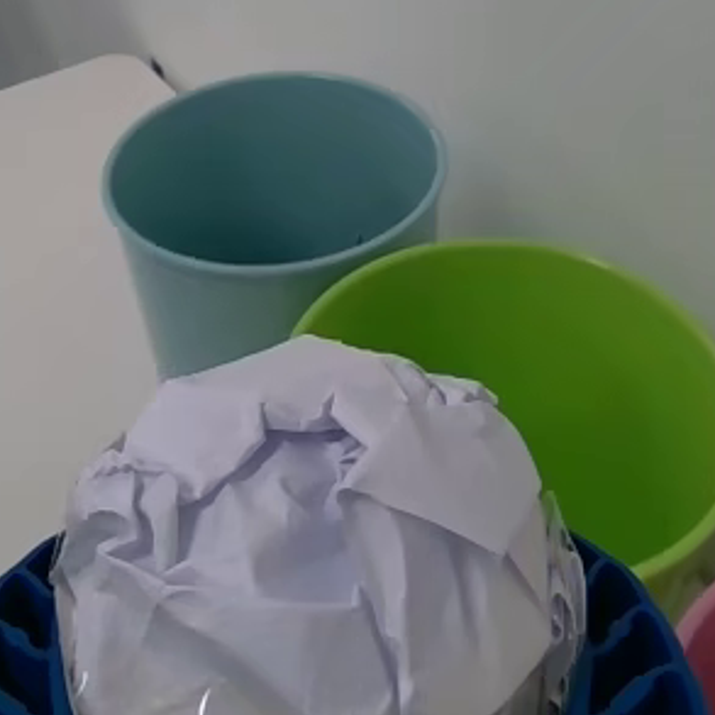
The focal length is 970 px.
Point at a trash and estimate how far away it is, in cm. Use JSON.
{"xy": [316, 613], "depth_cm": 9.1}
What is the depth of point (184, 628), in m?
0.09
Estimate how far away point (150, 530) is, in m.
0.10
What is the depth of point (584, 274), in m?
0.40
